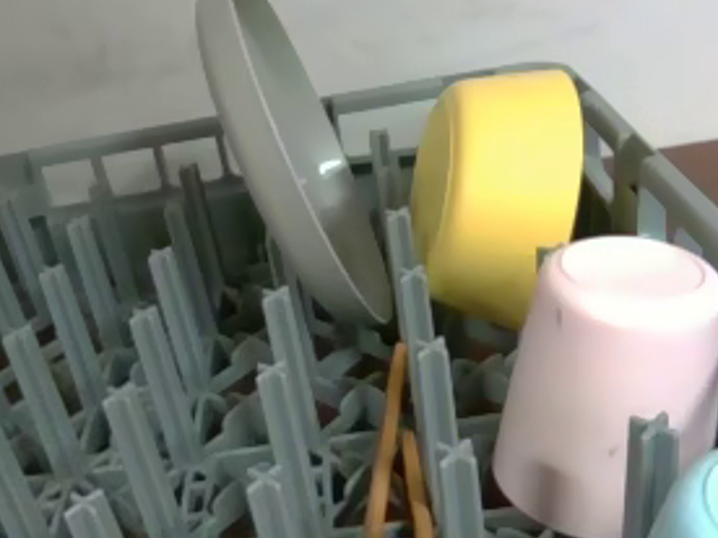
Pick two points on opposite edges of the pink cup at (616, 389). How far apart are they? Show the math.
Actual span ~ 6.4 cm
Edges: (513, 366), (716, 412)
Span in the image = sqrt((716 - 513)**2 + (412 - 366)**2) = 208 px
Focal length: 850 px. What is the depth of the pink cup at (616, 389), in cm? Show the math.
Depth = focal length * actual span / span in the image = 850 * 6.4 / 208 = 26.2 cm
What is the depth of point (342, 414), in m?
0.38
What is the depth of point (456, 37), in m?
0.57
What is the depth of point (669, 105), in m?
0.59
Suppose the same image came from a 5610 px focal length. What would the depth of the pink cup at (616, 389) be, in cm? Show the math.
Depth = focal length * actual span / span in the image = 5610 * 6.4 / 208 = 172.6 cm
